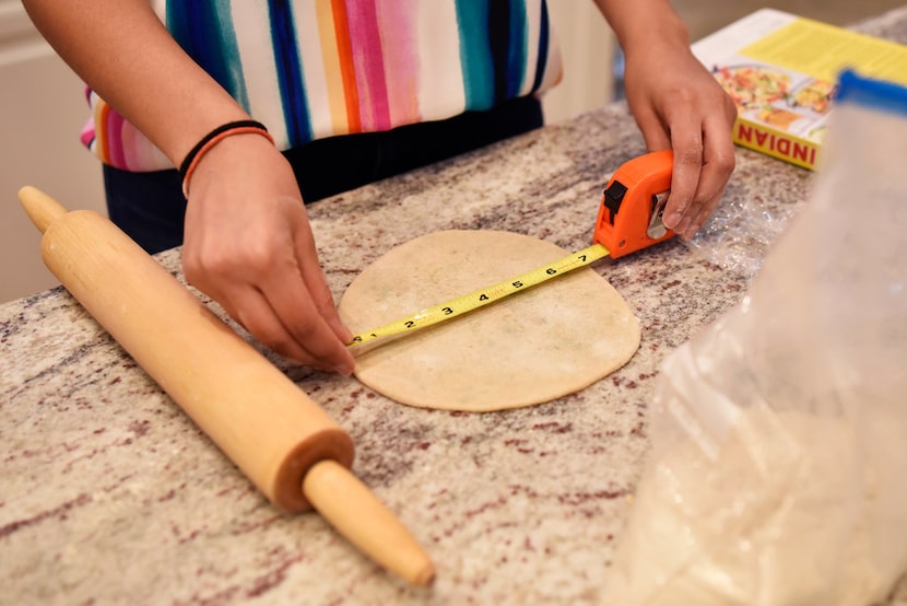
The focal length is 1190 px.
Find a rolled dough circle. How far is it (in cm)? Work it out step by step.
Location: (490, 335)
Edge pixels: (341, 315), (638, 333)
Size in the image = √((638 - 341)² + (333 - 315)²) = 298 px
Real size ≈ 19.6 cm
Depth = focal length · real size / size in the image = 1190 · 19.6 / 298 = 78.3 cm
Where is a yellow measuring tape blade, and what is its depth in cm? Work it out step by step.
Location: (483, 296)
Edge pixels: (348, 345), (608, 251)
Size in the image = √((608 - 348)² + (345 - 251)²) = 276 px
Real size ≈ 18.6 cm
Depth = focal length · real size / size in the image = 1190 · 18.6 / 276 = 80.2 cm
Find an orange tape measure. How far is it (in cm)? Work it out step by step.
Location: (610, 239)
Edge pixels: (350, 346), (669, 188)
Size in the image = √((669 - 350)² + (346 - 188)²) = 356 px
Real size ≈ 25.2 cm
Depth = focal length · real size / size in the image = 1190 · 25.2 / 356 = 84.2 cm
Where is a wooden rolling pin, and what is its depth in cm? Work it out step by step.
Location: (222, 381)
Edge pixels: (22, 190), (428, 581)
Size in the image = √((428 - 22)² + (581 - 190)²) = 564 px
Real size ≈ 32.5 cm
Depth = focal length · real size / size in the image = 1190 · 32.5 / 564 = 68.6 cm
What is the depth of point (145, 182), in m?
0.927
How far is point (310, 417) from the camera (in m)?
0.657
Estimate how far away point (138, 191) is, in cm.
93.8
